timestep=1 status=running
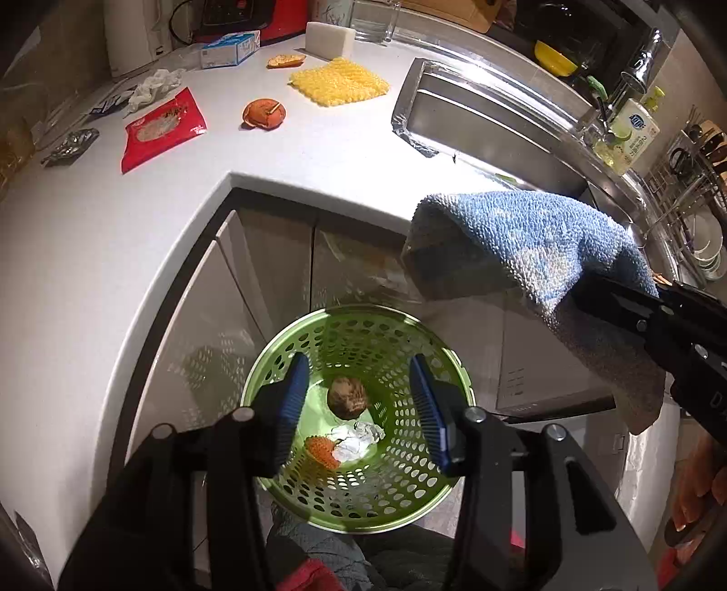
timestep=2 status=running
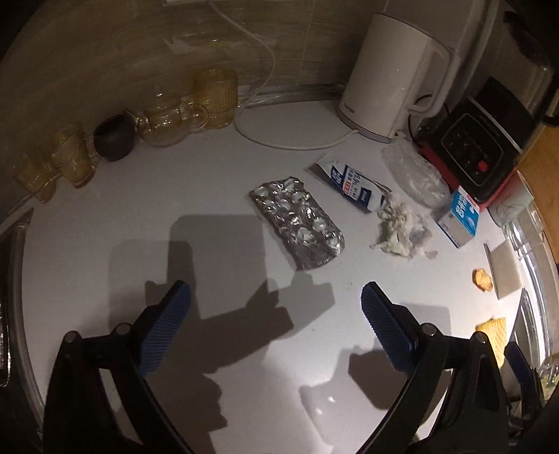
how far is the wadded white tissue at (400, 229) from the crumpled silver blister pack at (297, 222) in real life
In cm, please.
Around 12.6 cm, point to point.

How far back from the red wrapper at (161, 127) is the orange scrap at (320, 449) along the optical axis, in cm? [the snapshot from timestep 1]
Around 25.3 cm deeper.

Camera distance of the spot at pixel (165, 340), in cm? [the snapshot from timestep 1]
Roughly 17.8 cm.

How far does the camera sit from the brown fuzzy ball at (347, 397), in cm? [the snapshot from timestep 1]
Estimated at 49.8 cm.

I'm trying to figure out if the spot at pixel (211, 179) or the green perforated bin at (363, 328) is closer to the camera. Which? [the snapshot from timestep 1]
The spot at pixel (211, 179) is closest.

